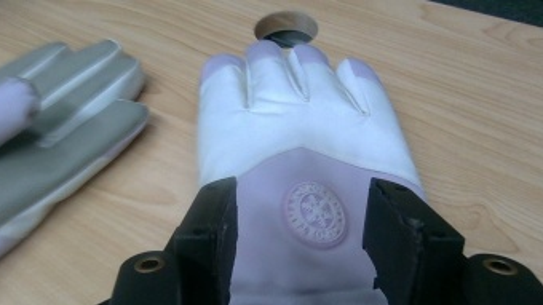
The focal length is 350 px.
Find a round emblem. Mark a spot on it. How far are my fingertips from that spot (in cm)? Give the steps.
Where the fingertips would meet: pixel (295, 211), depth ≈ 11.2 cm
Round emblem: pixel (313, 208), depth ≈ 14.1 cm
Forward = object depth - fingertip depth = 14.1 - 11.2 = 2.9 cm
Right of the fingertips ≈ 1.0 cm
Down from the fingertips ≈ 0.0 cm
Straight-line distance = sqrt(forward^2 + right^2 + down^2) = sqrt(2.9^2 + 1.0^2 + 0.0^2) = 3.1 cm
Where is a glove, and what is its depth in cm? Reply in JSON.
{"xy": [63, 91], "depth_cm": 21.4}
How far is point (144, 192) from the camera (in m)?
0.196
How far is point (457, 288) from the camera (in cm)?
7.2
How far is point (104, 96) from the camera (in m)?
0.211
